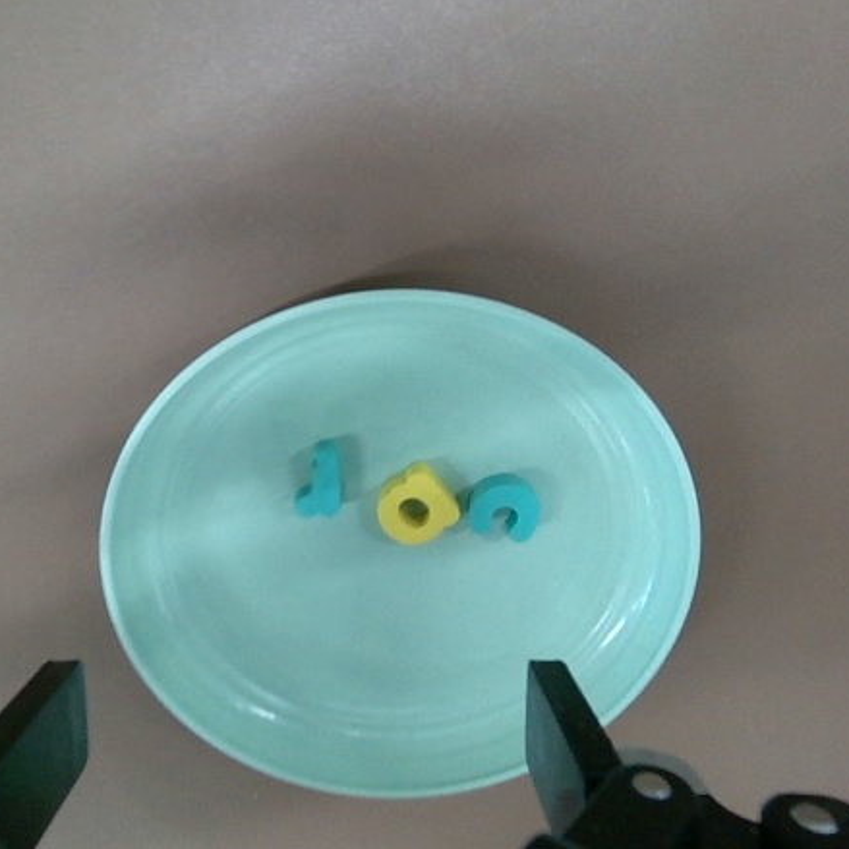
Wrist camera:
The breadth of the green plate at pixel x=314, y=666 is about 19.4 centimetres.
